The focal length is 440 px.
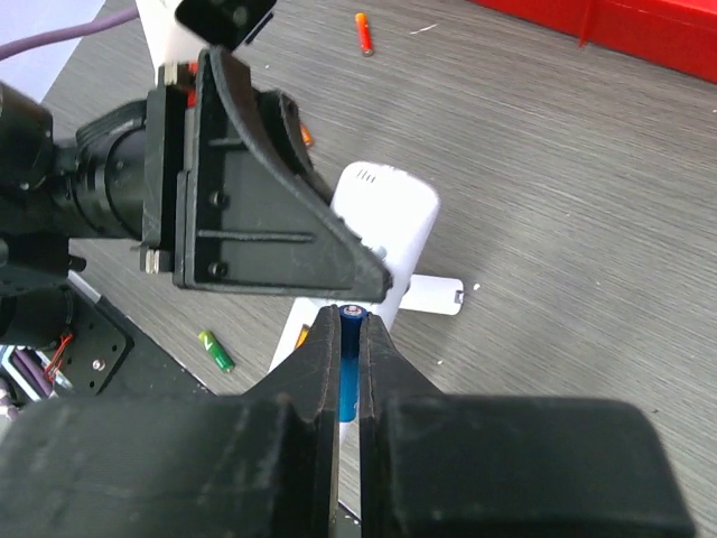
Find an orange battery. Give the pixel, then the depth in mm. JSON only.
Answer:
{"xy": [364, 34], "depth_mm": 398}

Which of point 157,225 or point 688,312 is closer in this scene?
point 157,225

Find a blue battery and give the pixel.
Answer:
[350,363]

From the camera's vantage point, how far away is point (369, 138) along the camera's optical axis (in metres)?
0.382

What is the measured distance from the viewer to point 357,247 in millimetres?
173

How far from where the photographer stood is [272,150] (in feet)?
0.606

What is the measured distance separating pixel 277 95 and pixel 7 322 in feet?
1.103

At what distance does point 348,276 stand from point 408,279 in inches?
1.11

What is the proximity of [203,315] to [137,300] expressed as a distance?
0.266ft

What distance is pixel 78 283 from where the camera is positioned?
1.492ft

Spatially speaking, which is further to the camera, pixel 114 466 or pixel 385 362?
pixel 385 362

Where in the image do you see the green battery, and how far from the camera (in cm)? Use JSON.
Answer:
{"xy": [215, 351], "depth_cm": 37.4}

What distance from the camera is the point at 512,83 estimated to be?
0.351 metres

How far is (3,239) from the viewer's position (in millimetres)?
222

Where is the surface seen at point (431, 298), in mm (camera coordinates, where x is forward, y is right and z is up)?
(328, 53, -22)

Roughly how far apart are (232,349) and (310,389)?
12.46 inches

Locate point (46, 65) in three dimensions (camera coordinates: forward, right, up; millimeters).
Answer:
(556, -402, 260)

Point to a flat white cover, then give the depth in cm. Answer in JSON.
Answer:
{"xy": [434, 294], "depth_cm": 32.8}

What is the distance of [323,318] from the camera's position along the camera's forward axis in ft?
0.442

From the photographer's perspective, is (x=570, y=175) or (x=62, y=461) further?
(x=570, y=175)

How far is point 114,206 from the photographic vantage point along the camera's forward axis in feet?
0.678
